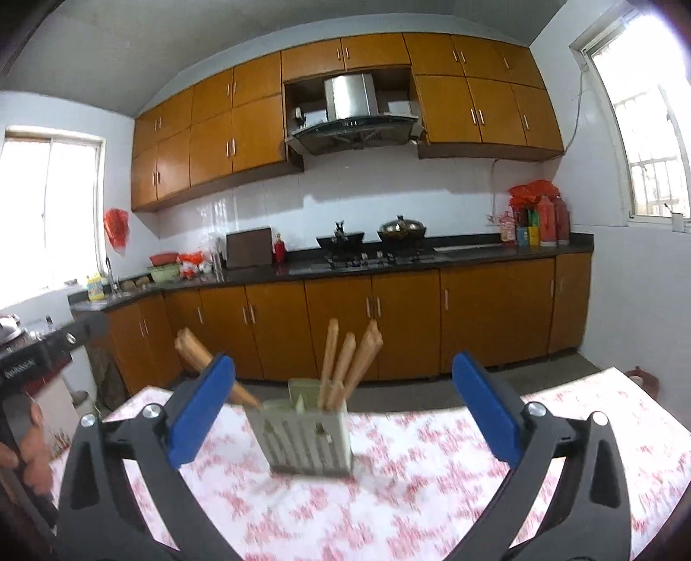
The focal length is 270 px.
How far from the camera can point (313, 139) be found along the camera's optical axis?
152.0 centimetres

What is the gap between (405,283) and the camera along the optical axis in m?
1.391

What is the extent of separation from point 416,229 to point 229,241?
1448mm

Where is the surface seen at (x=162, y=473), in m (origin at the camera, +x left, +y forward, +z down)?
(0.045, 0.041, 0.047)

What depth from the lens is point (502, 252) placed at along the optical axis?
1.394 m

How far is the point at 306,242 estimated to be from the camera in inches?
78.15

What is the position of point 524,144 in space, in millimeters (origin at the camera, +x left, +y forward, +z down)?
(-1209, 1299, -923)

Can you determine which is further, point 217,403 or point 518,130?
point 518,130

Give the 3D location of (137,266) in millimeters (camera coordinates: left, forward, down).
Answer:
(1892, 1878, -139)

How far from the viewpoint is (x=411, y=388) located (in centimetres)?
148.2

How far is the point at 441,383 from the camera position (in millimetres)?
1478

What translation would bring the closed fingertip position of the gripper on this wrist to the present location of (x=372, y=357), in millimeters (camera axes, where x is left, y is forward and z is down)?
(-24, 106, 32)

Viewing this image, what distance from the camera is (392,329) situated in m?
1.450

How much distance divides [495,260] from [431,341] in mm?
586

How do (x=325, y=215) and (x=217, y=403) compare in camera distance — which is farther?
(x=325, y=215)

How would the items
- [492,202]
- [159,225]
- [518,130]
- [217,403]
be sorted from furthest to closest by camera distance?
[159,225], [492,202], [518,130], [217,403]

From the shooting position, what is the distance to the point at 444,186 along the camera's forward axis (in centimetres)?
177.3

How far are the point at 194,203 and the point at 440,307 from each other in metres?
2.192

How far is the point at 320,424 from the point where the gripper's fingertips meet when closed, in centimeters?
21.0

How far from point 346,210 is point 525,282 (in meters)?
1.318

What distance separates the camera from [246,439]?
39.2cm

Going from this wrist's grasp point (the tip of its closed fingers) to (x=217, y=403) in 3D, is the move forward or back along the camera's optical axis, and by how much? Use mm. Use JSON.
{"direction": "back", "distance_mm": 39}

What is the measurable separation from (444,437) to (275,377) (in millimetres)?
1447

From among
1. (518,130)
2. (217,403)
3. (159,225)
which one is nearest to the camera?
(217,403)

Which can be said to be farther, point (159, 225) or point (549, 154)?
point (159, 225)

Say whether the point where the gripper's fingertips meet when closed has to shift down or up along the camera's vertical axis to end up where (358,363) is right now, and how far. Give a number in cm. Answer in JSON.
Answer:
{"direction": "down", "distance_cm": 4.0}

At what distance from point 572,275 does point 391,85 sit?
1.848 m
